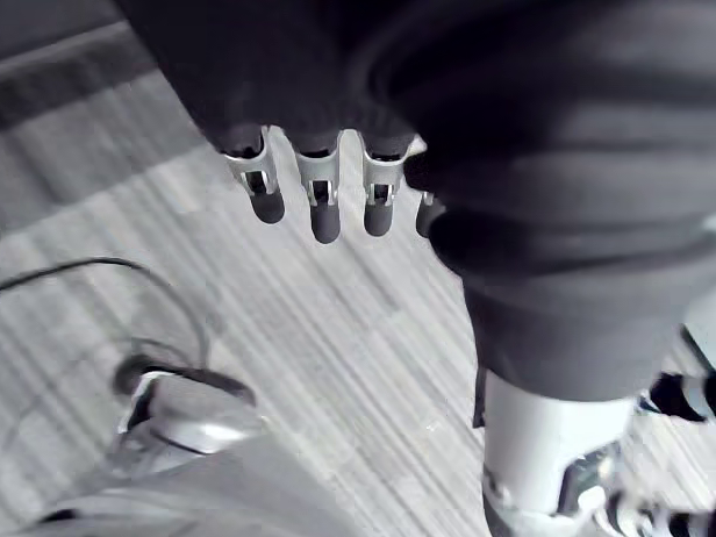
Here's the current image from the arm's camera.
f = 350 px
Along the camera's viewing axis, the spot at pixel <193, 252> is 57.4cm out.
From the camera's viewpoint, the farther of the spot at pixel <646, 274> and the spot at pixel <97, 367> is the spot at pixel <97, 367>.
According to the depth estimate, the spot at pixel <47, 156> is 53.2cm from the camera.
